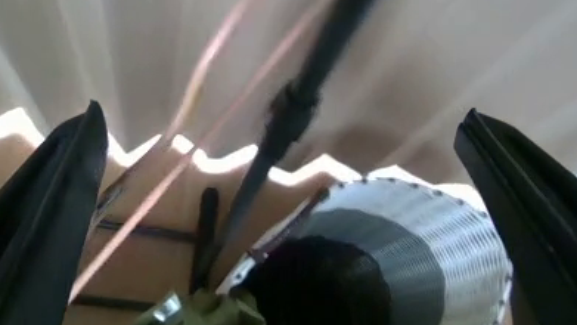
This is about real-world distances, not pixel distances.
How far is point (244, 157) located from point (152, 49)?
397 mm

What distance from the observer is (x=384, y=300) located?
96.8cm

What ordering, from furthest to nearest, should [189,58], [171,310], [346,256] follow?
[346,256] > [189,58] > [171,310]

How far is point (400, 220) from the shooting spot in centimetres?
83.4

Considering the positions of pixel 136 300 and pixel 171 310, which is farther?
pixel 136 300

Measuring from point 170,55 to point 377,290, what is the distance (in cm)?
59.9

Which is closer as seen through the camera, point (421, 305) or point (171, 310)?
point (171, 310)

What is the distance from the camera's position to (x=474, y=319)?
723mm

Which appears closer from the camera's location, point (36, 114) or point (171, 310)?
point (171, 310)

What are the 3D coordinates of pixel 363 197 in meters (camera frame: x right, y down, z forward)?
(0.116, 0.054, 0.767)

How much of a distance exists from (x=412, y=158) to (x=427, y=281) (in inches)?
12.79

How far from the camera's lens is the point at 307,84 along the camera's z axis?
12.86 inches

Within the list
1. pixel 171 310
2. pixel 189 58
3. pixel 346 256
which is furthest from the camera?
pixel 346 256

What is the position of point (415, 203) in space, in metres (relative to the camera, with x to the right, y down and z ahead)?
(0.198, 0.064, 0.780)

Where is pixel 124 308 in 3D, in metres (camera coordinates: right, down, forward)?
(-0.317, 0.281, 0.919)

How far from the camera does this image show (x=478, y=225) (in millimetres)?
765

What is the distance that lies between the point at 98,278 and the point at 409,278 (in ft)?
1.94

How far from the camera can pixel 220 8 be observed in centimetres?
66.2

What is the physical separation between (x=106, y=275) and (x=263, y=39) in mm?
555

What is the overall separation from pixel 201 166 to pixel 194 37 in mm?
386

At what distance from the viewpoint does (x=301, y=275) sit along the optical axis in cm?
99.9

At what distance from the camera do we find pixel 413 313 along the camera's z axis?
881mm

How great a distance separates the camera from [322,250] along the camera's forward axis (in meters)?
0.98
